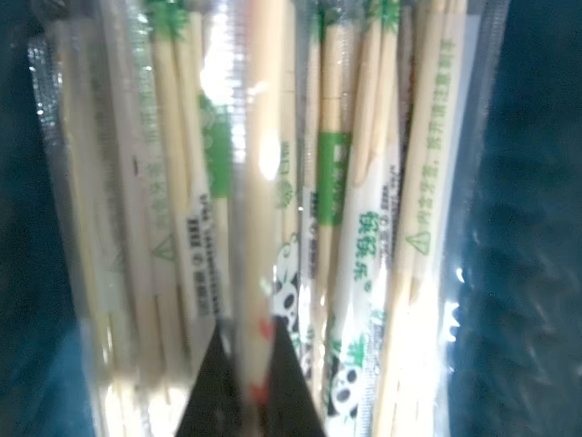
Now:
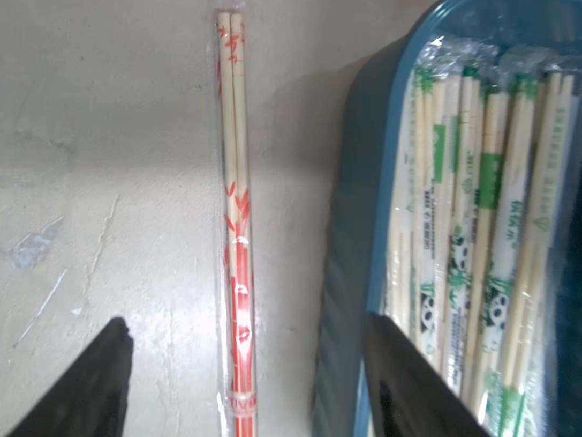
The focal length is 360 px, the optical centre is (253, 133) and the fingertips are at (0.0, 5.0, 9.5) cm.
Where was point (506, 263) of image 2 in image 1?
[353, 316]
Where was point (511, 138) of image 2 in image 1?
[360, 103]
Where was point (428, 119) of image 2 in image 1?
[185, 86]
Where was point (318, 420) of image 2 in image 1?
out of view
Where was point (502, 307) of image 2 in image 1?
[351, 385]
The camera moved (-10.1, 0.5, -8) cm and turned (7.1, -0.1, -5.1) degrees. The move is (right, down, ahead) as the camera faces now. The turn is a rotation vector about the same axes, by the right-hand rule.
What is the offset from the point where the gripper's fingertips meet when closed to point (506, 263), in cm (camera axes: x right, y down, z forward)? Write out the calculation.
Same point in image 1: (353, 316)
Lens distortion: small
Corrected for the turn = (353, 316) rotated by (-7.1, 0.1, 5.1) degrees = (341, 385)
Parallax in x = 341 - 506 = -165 px
Pixels from centre = 341 - 253 = 88 px
Depth = (focal length · move right - pixels from centre · move ahead) / parallax = (360 · (-10.1) - 88 · (-8)) / (-165) = (-3636 - (-704)) / (-165) = -2932 / (-165) = 17.8 cm
Right of the camera ≈ 12.6 cm
Down from the camera ≈ 6.0 cm
From the fingertips = (right, down, depth) - fingertips = (12.6, 6.0, 17.8) - (0.0, 5.0, 9.5) = (12.6, 1.0, 8.3) cm
Is that point where the fingertips would close? no
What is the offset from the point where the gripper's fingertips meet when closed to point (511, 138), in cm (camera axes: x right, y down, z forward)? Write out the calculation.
Same point in image 1: (360, 103)
Lens distortion: small
Corrected for the turn = (360, 103) rotated by (-7.1, 0.1, 5.1) degrees = (361, 157)
Parallax in x = 361 - 511 = -150 px
Pixels from centre = 361 - 253 = 108 px
Depth = (focal length · move right - pixels from centre · move ahead) / parallax = (360 · (-10.1) - 108 · (-8)) / (-150) = (-3636 - (-864)) / (-150) = -2772 / (-150) = 18.5 cm
Right of the camera = (x - centre x) · depth / focal length = (511 - 253) · 18.5 / 360 = 13.3 cm
Down from the camera = (y - centre y) · depth / focal length = (138 - 133) · 18.5 / 360 = 0.3 cm
From the fingertips = (right, down, depth) - fingertips = (13.3, 0.3, 18.5) - (0.0, 5.0, 9.5) = (13.3, -4.7, 9.0) cm
Is that point where the fingertips would close? no
